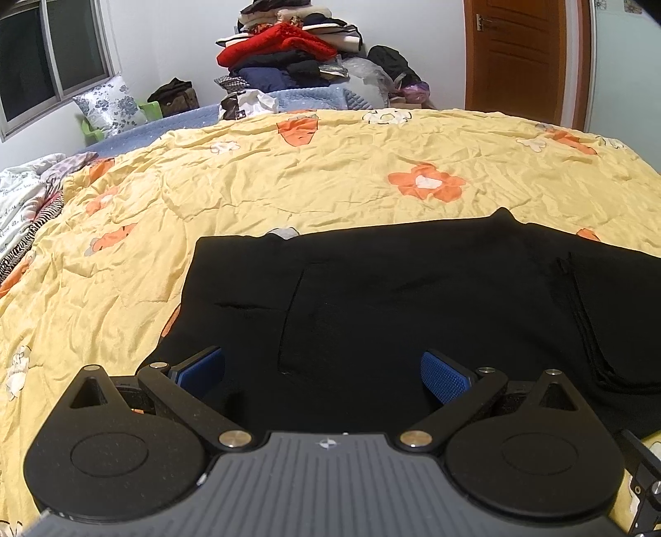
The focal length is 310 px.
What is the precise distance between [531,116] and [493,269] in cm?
263.0

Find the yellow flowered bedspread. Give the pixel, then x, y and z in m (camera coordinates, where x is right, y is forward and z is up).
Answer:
(289,182), at (-0.049, 0.394, 0.126)

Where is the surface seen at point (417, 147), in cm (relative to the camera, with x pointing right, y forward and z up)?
(14.4, 44.4, 20.6)

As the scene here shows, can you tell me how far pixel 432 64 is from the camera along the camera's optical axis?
1867mm

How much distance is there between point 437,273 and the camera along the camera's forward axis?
221 millimetres

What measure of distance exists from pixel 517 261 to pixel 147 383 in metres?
0.269

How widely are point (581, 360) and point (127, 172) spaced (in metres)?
0.779

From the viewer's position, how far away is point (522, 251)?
237 millimetres

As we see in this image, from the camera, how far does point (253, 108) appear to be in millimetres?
795

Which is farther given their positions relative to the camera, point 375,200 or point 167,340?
point 375,200

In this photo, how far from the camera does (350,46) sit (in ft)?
5.281

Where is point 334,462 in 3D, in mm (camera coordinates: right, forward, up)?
(1, 55, -37)

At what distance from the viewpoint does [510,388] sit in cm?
8.3

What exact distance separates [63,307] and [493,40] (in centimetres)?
274.9

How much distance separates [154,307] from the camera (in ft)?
0.827

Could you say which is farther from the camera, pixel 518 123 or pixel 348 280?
pixel 518 123

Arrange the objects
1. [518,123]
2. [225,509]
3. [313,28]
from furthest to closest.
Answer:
[313,28] > [518,123] > [225,509]

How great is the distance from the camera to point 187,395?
7.7 cm
